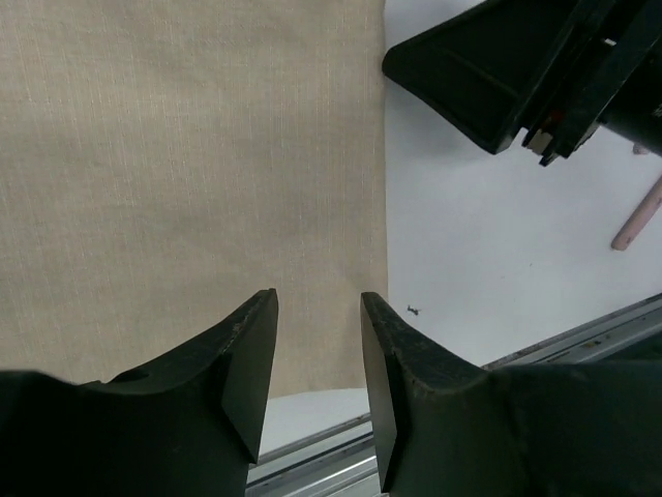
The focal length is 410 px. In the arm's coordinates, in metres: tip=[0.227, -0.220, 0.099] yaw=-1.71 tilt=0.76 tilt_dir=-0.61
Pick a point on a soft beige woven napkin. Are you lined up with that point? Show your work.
Soft beige woven napkin: pixel (191, 145)
Going straight down, the gripper lands at: (259, 248)
Gap right in the picture: about -0.032 m
Gap up in the picture: about 0.058 m
Picture right, in the arm's axes = (cos(yaw), sin(yaw)) = (cos(-1.71), sin(-1.71)) = (-0.139, -0.990)
Picture up, in the arm's axes = (-sin(yaw), cos(yaw)) = (0.990, -0.139)
Move = gap right * picture right + gap up * picture up = -0.032 * (-0.139, -0.990) + 0.058 * (0.990, -0.139) = (0.062, 0.024) m
Goal = tip + move = (0.227, -0.220) + (0.062, 0.024) = (0.289, -0.196) m
Length of the move = sqrt(0.062^2 + 0.024^2) = 0.066 m
Lined up (within 0.02 m)? 0.066 >= 0.02, so no
